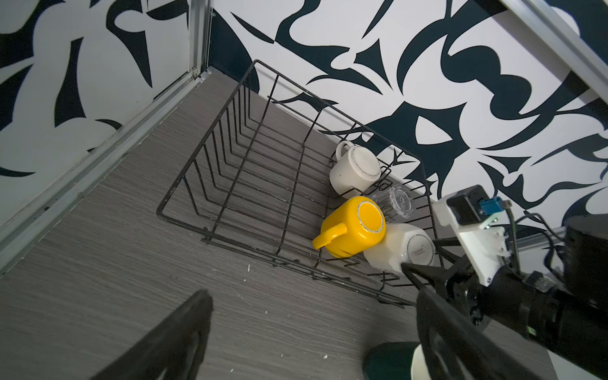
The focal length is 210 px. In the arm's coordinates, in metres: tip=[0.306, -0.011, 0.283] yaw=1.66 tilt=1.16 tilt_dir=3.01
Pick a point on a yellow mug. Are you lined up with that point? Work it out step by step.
Yellow mug: at (353, 228)
Going straight down, the gripper lands at: (222, 334)
Gap right in the image ~ 0.143 m
Gap up in the image ~ 0.122 m
Image right, in the arm's axes = (cos(yaw), sin(yaw)) = (cos(1.66), sin(1.66)) = (-0.089, 0.996)
Image up, in the arm's axes = (-sin(yaw), cos(yaw)) = (-0.996, -0.089)
Move = gap right * image right + gap up * image up = 0.143 * (-0.089, 0.996) + 0.122 * (-0.996, -0.089) = (-0.134, 0.132) m
New position = tip + move = (0.306, -0.011) + (-0.134, 0.132) = (0.172, 0.121) m
Length of the move = sqrt((-0.134)**2 + 0.132**2) = 0.188 m
Lined up (within 0.02 m)? 0.188 >= 0.02, so no
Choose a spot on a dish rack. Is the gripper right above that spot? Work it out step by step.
Dish rack: at (254, 193)
Going straight down, the gripper lands at: (222, 334)
Gap right in the image ~ 0.009 m
Gap up in the image ~ 0.209 m
Image right, in the arm's axes = (cos(yaw), sin(yaw)) = (cos(1.66), sin(1.66)) = (-0.089, 0.996)
Image up, in the arm's axes = (-sin(yaw), cos(yaw)) = (-0.996, -0.089)
Move = gap right * image right + gap up * image up = 0.009 * (-0.089, 0.996) + 0.209 * (-0.996, -0.089) = (-0.209, -0.010) m
New position = tip + move = (0.306, -0.011) + (-0.209, -0.010) = (0.097, -0.021) m
Length of the move = sqrt((-0.209)**2 + (-0.010)**2) = 0.209 m
Lined up (within 0.02 m)? 0.209 >= 0.02, so no
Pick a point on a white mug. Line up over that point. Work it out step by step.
White mug: at (355, 170)
Going straight down, the gripper lands at: (222, 334)
Gap right in the image ~ 0.176 m
Gap up in the image ~ 0.248 m
Image right, in the arm's axes = (cos(yaw), sin(yaw)) = (cos(1.66), sin(1.66)) = (-0.089, 0.996)
Image up, in the arm's axes = (-sin(yaw), cos(yaw)) = (-0.996, -0.089)
Move = gap right * image right + gap up * image up = 0.176 * (-0.089, 0.996) + 0.248 * (-0.996, -0.089) = (-0.263, 0.153) m
New position = tip + move = (0.306, -0.011) + (-0.263, 0.153) = (0.043, 0.142) m
Length of the move = sqrt((-0.263)**2 + 0.153**2) = 0.304 m
Lined up before the move (within 0.02 m)? 0.304 >= 0.02, so no
